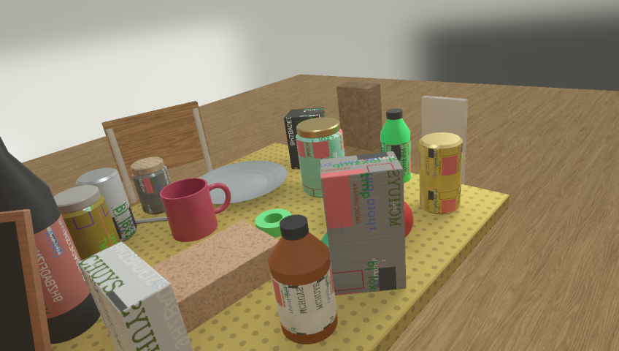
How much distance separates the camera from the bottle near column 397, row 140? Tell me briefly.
Close to 74.0 cm.
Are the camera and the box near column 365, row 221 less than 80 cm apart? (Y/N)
Y
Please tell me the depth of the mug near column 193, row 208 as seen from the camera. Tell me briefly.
Estimated at 65.8 cm.
